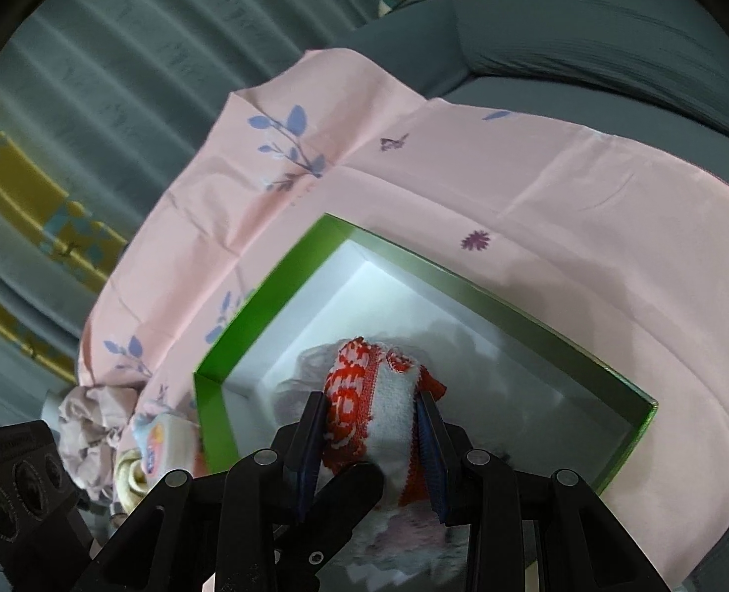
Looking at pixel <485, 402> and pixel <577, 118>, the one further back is pixel <577, 118>.
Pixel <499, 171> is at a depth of 28.3 centimeters.
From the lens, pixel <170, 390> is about 43.0 centimeters away.
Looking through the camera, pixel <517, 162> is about 27.8 centimeters away.
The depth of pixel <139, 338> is 52.8 centimeters.
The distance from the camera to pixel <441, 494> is 6.7 centimeters.
